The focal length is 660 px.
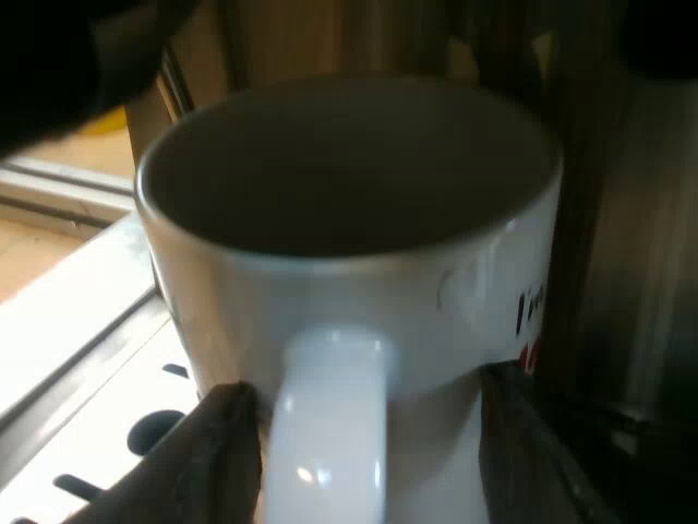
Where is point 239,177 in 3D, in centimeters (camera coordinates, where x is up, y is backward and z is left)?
(2.0, -14.0, 2.5)

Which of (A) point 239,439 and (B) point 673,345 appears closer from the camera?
(A) point 239,439

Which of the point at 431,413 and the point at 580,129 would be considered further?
the point at 580,129

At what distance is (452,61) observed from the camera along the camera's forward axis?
0.516 ft

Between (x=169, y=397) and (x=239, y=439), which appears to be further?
(x=169, y=397)

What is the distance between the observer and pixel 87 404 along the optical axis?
217 millimetres

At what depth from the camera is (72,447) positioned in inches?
7.96

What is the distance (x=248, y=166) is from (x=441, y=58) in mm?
54

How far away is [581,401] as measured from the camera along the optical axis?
204 mm

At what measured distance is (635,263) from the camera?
0.555 ft

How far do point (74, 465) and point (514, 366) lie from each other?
0.14m

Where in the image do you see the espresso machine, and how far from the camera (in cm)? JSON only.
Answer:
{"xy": [637, 328], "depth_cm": 18.2}

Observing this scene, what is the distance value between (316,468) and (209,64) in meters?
0.14

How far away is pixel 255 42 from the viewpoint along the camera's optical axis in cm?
18.1

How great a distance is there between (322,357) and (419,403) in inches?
0.98

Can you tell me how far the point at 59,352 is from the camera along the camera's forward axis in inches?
9.70

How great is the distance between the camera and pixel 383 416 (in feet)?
0.33

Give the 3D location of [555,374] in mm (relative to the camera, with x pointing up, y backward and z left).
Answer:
(-31, -204, -60)
